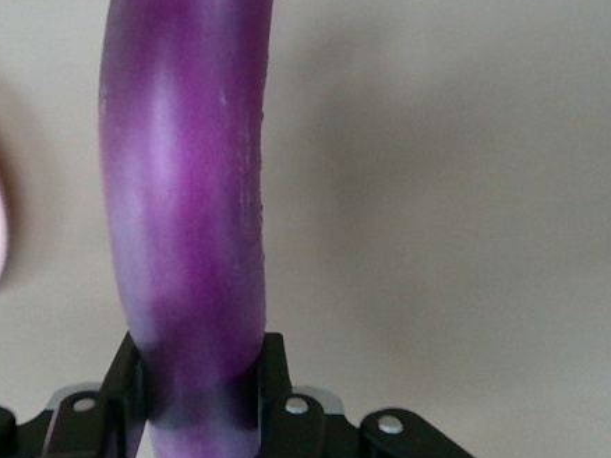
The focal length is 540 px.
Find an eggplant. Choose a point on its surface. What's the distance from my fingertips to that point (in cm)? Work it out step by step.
Where the fingertips would meet: at (203, 361), depth ≈ 16.4 cm
Eggplant: at (187, 24), depth ≈ 9.8 cm
Forward = object depth - fingertip depth = 9.8 - 16.4 = -6.6 cm
Right of the fingertips ≈ 0.1 cm
Down from the fingertips ≈ -8.6 cm
Total distance = √(forward² + right² + down²) = √((-6.6)² + 0.1² + (-8.6)²) = 10.8 cm
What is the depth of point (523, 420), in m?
0.354
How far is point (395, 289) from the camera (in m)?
0.335
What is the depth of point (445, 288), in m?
0.329
